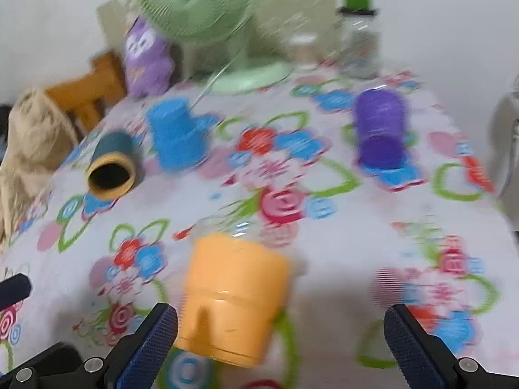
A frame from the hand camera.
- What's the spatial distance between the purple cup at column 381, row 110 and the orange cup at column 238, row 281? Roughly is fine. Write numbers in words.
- twenty-two centimetres
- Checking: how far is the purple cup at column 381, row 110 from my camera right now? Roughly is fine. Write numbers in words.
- twenty-five centimetres
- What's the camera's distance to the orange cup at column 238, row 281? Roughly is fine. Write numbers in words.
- sixteen centimetres
